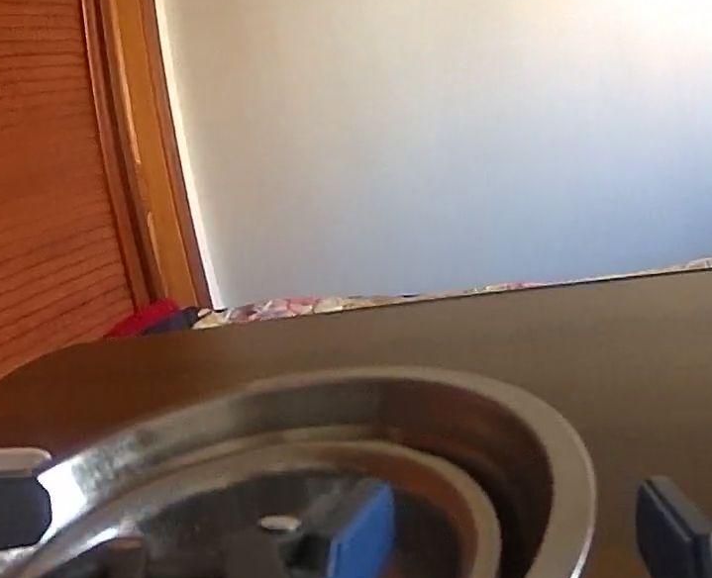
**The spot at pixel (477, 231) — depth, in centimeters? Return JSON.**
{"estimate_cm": 217.7}

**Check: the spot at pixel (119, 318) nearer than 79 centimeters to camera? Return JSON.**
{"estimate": false}

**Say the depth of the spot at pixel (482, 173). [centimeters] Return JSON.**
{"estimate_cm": 212.7}

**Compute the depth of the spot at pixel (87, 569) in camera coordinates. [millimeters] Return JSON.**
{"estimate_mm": 79}

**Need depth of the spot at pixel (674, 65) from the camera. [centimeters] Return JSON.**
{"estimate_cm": 183.6}

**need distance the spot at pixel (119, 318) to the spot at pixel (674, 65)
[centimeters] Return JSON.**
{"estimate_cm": 156.2}

